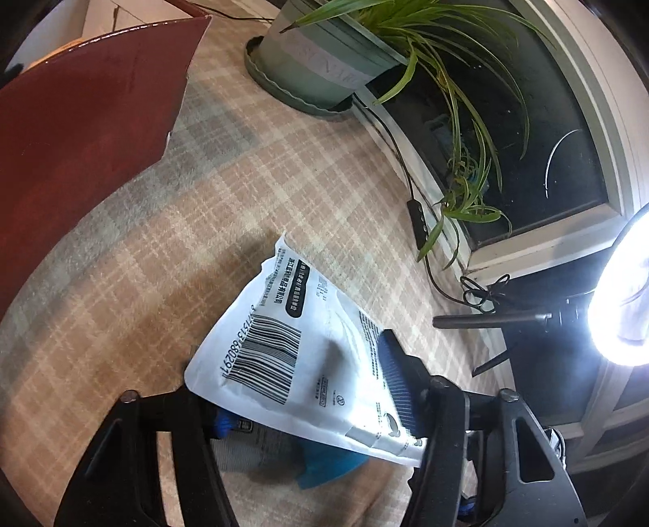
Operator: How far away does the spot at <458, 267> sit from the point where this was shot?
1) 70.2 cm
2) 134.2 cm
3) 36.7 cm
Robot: 3) 36.7 cm
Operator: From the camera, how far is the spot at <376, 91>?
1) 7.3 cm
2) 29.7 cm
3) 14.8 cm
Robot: 2) 29.7 cm
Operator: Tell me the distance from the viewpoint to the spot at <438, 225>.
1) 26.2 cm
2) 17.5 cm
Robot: 1) 26.2 cm
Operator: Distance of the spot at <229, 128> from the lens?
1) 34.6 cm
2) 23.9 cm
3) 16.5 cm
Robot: 3) 16.5 cm
